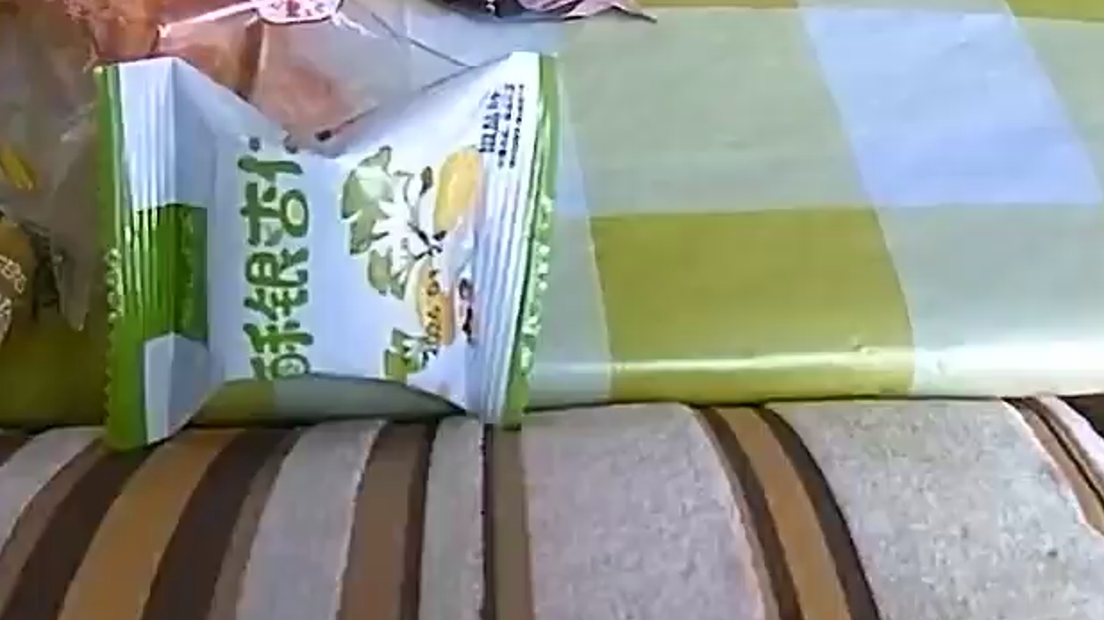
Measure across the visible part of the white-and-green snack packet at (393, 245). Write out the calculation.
True span ≈ 6.8 cm
Opposite edges: (106, 254), (549, 241)
Span in pixels = sqrt((549 - 106)^2 + (254 - 241)^2) = 443 px
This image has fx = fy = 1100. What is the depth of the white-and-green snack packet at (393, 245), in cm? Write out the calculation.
Depth = focal length * true span / span in pixels = 1100 * 6.8 / 443 = 16.9 cm
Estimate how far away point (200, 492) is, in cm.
14.8
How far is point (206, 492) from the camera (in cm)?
15.0
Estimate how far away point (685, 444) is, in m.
0.16
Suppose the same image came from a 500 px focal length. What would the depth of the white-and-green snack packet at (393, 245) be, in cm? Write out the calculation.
Depth = focal length * true span / span in pixels = 500 * 6.8 / 443 = 7.7 cm
